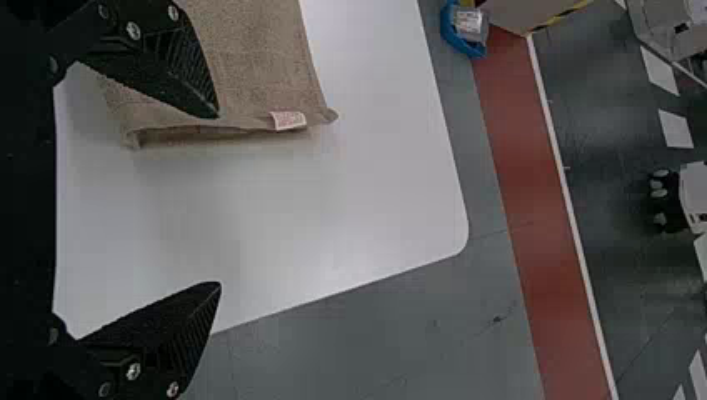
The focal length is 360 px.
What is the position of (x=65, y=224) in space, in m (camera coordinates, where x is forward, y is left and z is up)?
(0.207, 0.170, -0.015)

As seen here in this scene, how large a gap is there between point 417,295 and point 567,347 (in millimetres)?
1323

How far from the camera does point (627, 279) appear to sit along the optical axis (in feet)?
9.619

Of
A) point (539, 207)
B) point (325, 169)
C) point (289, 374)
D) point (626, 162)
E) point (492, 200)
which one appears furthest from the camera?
point (626, 162)

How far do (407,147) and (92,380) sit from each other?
340mm

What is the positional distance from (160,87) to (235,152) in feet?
0.382

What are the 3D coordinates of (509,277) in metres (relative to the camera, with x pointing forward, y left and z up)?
(1.930, -0.805, -0.423)

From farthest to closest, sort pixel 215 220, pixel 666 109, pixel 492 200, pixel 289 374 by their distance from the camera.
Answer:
pixel 666 109
pixel 492 200
pixel 289 374
pixel 215 220

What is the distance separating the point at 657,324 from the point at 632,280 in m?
0.562

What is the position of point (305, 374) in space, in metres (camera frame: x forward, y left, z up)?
(1.143, 0.168, -0.557)

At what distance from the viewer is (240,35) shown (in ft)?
0.981

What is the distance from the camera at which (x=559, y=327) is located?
215.7 centimetres

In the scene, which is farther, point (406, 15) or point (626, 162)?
point (626, 162)

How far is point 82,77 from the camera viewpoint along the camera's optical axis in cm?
22.6

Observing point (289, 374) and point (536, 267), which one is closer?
point (289, 374)

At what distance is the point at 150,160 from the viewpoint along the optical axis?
0.241 metres

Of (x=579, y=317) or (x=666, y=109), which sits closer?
(x=579, y=317)

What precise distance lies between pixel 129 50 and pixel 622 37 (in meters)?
5.969

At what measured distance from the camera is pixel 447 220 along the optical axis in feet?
1.370

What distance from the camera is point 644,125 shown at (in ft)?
14.222

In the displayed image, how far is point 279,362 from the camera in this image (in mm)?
1096

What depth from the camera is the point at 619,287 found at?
9.189 feet

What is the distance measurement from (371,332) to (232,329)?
0.509m
